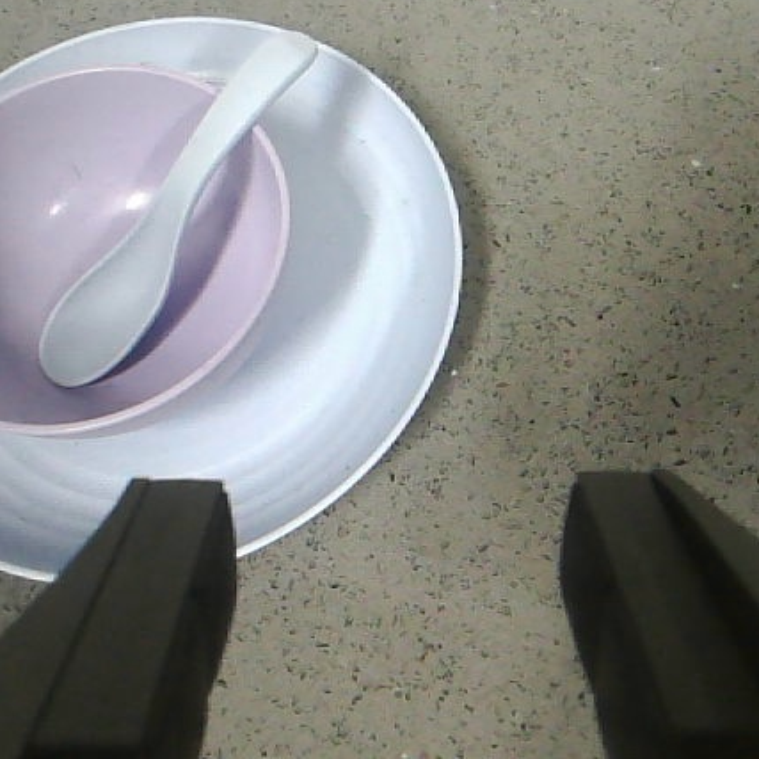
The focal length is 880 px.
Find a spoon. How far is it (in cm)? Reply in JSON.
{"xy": [109, 306], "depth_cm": 32.0}
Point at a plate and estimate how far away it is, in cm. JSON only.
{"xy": [347, 345], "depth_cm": 32.3}
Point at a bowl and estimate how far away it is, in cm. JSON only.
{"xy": [31, 189], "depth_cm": 33.4}
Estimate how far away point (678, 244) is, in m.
0.34
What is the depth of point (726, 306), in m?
0.33
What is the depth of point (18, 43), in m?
0.41
